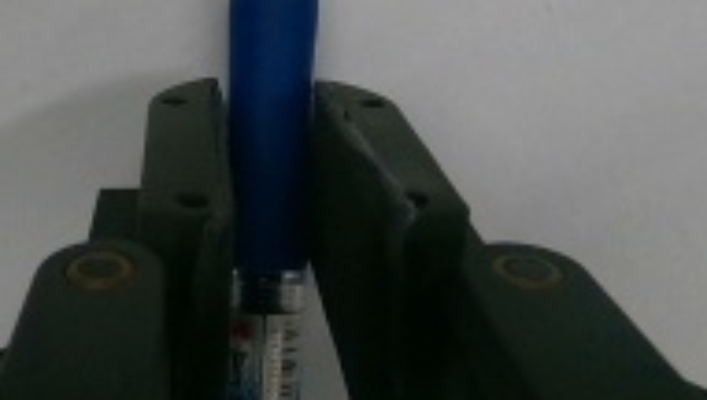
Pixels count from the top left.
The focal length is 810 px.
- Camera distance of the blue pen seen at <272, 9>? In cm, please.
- 8.9 cm.
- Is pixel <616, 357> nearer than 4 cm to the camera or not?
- No.
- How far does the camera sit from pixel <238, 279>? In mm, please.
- 92 mm.
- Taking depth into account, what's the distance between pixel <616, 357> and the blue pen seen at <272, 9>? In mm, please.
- 49 mm.
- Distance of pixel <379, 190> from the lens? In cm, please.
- 7.7 cm.
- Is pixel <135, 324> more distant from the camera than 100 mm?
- No.
